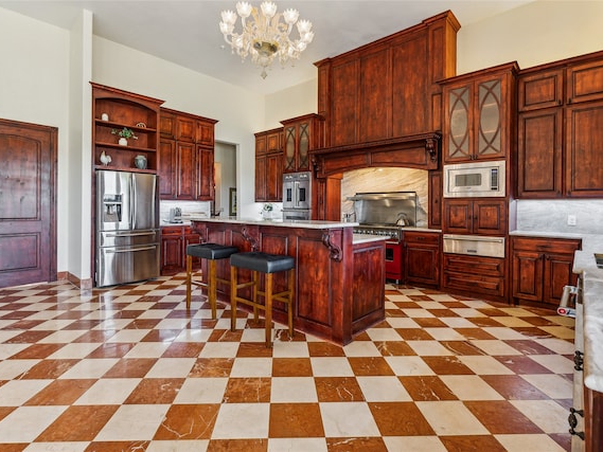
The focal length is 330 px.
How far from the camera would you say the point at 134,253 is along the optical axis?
16.0 feet

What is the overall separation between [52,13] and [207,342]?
16.7 feet

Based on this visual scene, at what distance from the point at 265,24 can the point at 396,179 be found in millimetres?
3441

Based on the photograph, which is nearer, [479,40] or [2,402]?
[2,402]

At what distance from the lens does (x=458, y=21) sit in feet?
15.8

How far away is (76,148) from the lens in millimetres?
4631

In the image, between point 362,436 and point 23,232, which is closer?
point 362,436

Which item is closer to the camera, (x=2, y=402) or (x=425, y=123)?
(x=2, y=402)

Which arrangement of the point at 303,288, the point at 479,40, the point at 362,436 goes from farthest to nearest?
the point at 479,40 → the point at 303,288 → the point at 362,436

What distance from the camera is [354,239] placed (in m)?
2.95

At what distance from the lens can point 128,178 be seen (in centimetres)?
479

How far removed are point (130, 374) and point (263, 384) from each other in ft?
3.09

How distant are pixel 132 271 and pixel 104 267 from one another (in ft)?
1.32

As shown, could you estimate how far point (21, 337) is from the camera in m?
2.81

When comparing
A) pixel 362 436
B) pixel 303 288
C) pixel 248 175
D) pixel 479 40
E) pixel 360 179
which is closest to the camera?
pixel 362 436

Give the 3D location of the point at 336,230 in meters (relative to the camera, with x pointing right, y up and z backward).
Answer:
(0.29, -0.04, -2.74)

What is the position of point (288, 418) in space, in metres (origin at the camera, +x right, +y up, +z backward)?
(-0.07, -1.06, -1.79)

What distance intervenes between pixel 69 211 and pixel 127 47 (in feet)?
9.82

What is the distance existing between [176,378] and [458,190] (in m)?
4.01

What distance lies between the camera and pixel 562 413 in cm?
188

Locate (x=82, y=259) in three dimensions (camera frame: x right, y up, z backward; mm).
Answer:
(-3067, -474, -4442)

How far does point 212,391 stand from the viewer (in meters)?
2.04

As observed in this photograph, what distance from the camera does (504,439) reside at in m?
1.67
